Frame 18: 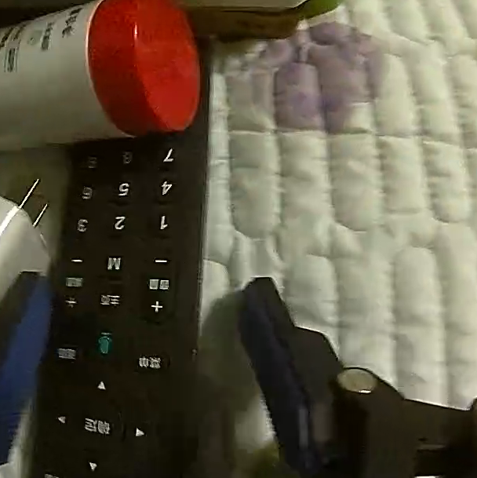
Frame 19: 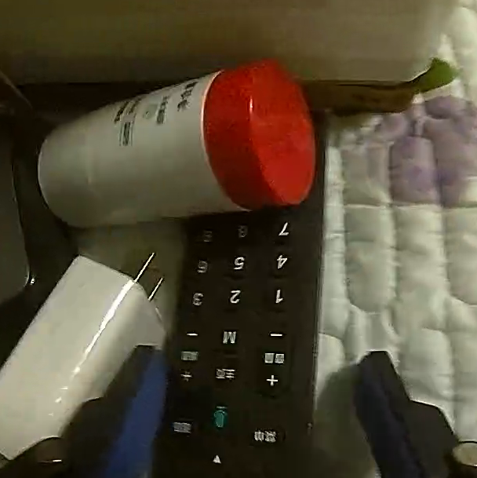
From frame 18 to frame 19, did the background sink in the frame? yes
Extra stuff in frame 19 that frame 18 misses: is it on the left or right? left
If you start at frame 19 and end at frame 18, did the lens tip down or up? down
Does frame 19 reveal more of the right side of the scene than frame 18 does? no
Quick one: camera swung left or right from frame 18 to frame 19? left
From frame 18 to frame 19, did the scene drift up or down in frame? down
